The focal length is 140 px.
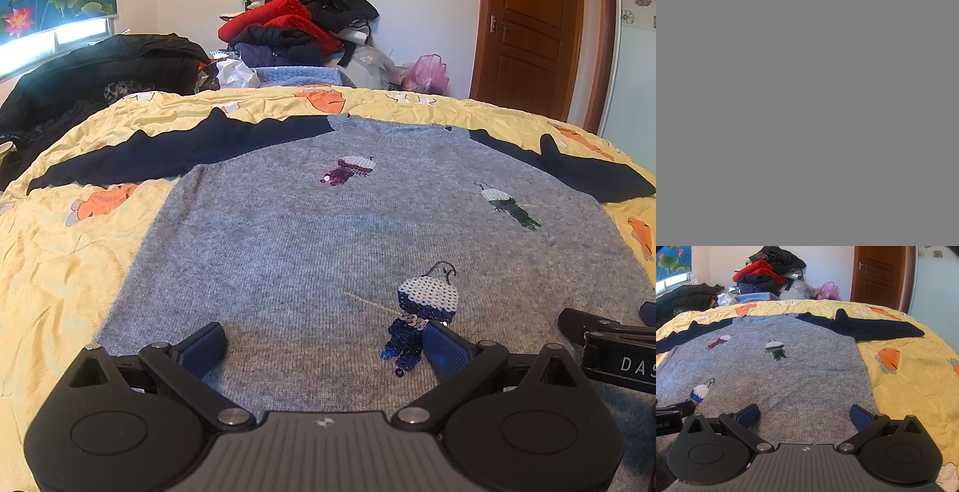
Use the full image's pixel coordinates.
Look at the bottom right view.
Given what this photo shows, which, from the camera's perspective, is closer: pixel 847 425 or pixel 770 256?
pixel 847 425

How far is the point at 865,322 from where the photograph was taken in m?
0.356

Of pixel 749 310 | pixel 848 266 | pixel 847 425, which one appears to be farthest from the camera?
pixel 848 266

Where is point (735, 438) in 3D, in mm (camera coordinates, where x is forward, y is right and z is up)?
(64, -38, -36)

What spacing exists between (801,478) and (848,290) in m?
2.520

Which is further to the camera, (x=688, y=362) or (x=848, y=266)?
(x=848, y=266)

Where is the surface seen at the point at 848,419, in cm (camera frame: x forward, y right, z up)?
(13.9, 4.5, -4.9)

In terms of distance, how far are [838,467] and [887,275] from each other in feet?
8.784

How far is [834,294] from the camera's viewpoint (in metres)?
1.852

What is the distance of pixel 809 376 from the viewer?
19.1 cm

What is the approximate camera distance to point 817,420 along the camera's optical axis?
13.8 cm

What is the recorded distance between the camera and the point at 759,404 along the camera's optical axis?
15.1cm

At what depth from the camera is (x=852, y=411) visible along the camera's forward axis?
13.3cm

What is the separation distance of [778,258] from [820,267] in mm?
749

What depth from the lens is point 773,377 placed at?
188 mm

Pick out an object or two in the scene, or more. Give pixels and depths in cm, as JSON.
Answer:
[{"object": "wooden door", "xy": [877, 274], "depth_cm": 167.9}, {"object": "yellow sheet", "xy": [911, 378], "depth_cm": 18.9}]

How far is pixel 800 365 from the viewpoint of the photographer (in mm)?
209

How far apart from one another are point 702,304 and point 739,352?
0.783 m
